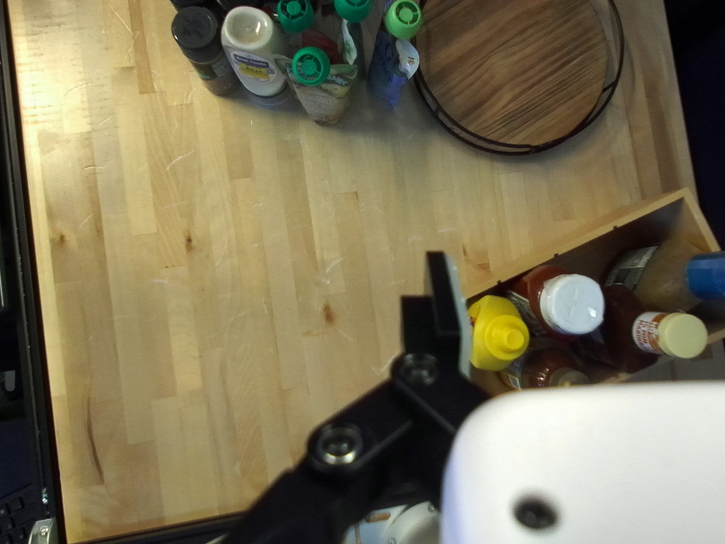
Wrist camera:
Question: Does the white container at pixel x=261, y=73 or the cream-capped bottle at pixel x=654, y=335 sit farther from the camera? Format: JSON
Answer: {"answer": "white container"}

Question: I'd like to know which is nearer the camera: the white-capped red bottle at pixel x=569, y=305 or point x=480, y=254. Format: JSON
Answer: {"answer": "white-capped red bottle at pixel x=569, y=305"}

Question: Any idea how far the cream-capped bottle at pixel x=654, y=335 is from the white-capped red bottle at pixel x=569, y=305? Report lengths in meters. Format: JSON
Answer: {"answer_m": 0.070}

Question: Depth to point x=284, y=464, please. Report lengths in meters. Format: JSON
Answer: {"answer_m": 0.589}

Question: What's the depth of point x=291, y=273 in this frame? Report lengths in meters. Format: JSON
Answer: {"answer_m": 0.599}

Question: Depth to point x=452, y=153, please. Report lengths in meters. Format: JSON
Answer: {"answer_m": 0.612}

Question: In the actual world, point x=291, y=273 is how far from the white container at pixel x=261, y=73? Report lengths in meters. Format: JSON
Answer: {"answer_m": 0.213}

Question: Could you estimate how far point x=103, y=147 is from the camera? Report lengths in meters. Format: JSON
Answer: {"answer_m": 0.597}

